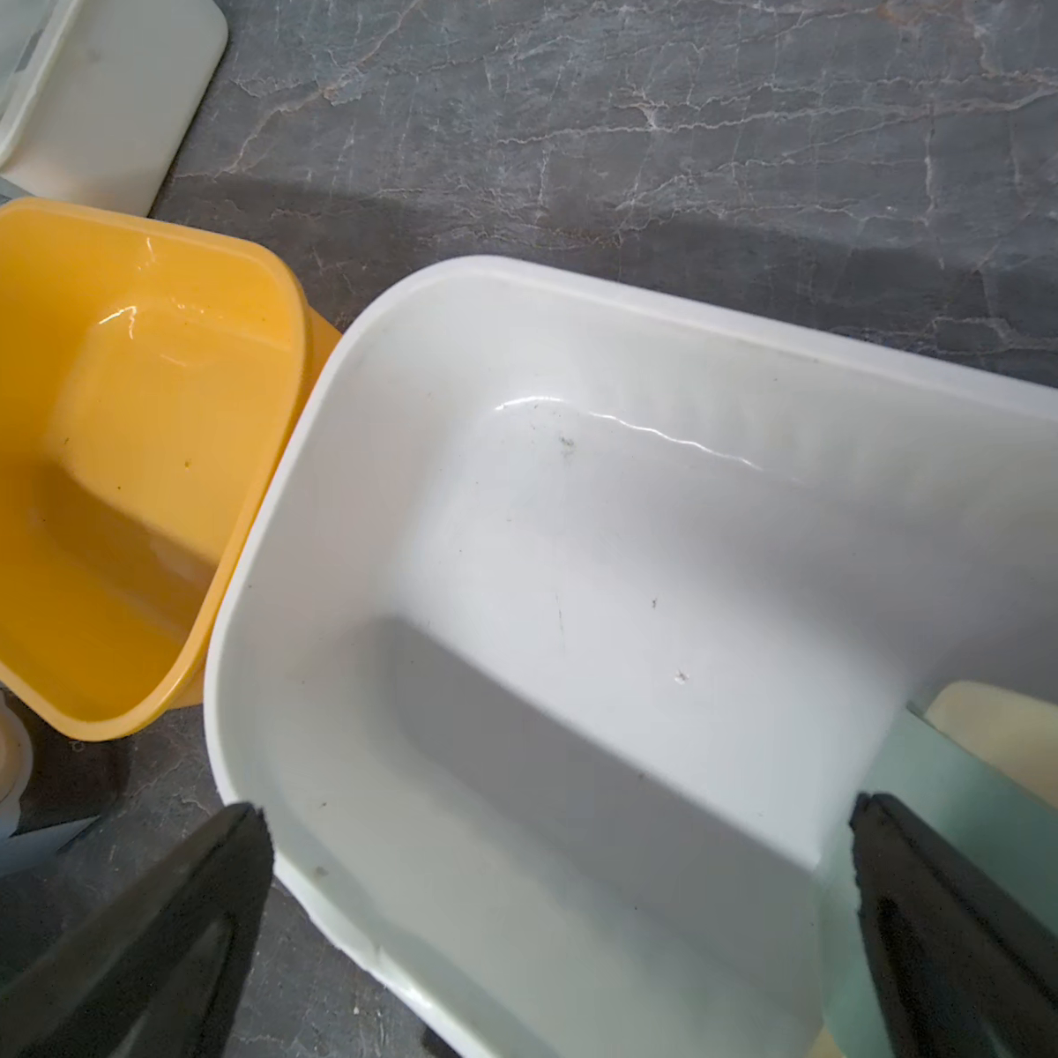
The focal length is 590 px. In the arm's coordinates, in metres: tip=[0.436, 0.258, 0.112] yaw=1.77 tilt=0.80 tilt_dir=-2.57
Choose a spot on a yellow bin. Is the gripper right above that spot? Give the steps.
Yellow bin: at (122, 350)
Going straight down, the gripper lands at: (666, 773)
Error right in the picture ≈ -0.294 m
Error up in the picture ≈ 0.190 m
Picture right, in the arm's axes = (cos(yaw), sin(yaw)) = (cos(1.77), sin(1.77)) = (-0.198, 0.980)
Picture up, in the arm's axes = (-sin(yaw), cos(yaw)) = (-0.980, -0.198)
Move = error right × picture right + error up × picture up = -0.294 × (-0.198, 0.980) + 0.190 × (-0.980, -0.198) = (-0.128, -0.326) m
Target = tip + move = (0.436, 0.258) + (-0.128, -0.326) = (0.308, -0.068) m
Length of the move = √((-0.128)² + (-0.326)²) = 0.350 m
Lined up (within 0.02 m)? 0.350 ≥ 0.02, so no
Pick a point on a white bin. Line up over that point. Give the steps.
White bin: at (639, 534)
Going straight down, the gripper lands at: (666, 773)
Error right in the picture ≈ -0.006 m
Error up in the picture ≈ 0.072 m
Picture right, in the arm's axes = (cos(yaw), sin(yaw)) = (cos(1.77), sin(1.77)) = (-0.198, 0.980)
Picture up, in the arm's axes = (-sin(yaw), cos(yaw)) = (-0.980, -0.198)
Move = error right × picture right + error up × picture up = -0.006 × (-0.198, 0.980) + 0.072 × (-0.980, -0.198) = (-0.069, -0.020) m
Target = tip + move = (0.436, 0.258) + (-0.069, -0.020) = (0.367, 0.238) m
Length of the move = √((-0.069)² + (-0.020)²) = 0.072 m
Lined up before moving (within 0.02 m)? 0.072 ≥ 0.02, so no
